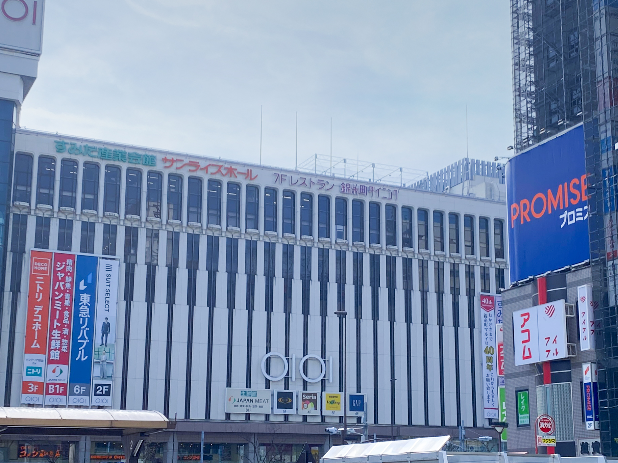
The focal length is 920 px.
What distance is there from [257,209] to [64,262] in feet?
56.0

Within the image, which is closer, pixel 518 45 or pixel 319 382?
pixel 518 45

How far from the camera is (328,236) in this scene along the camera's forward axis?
75.7 m

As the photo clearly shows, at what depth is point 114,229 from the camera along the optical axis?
68478 mm

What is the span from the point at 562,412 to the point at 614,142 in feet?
43.3

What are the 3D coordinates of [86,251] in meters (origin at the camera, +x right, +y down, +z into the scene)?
(-16.58, 1.47, 67.22)

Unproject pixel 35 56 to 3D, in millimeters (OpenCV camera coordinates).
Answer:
(-21537, -13828, 71352)

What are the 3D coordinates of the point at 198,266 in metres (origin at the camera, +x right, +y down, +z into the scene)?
(-8.57, 2.75, 70.75)

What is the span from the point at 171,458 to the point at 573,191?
35520 mm

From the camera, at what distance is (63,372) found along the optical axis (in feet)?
205

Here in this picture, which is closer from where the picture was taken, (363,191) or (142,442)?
(142,442)

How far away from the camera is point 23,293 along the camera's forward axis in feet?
214

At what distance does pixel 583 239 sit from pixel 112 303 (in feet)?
109

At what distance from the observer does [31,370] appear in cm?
6213

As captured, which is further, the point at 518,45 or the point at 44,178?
the point at 44,178

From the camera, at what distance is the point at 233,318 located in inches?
2791

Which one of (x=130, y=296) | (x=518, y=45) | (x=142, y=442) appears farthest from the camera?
(x=130, y=296)

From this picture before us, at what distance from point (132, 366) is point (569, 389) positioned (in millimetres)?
32978

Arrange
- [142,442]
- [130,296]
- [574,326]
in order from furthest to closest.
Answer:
[130,296]
[574,326]
[142,442]

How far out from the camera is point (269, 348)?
71335mm

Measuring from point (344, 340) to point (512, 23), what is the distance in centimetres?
2230

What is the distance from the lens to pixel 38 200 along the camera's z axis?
67.0 m

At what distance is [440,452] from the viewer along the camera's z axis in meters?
17.7
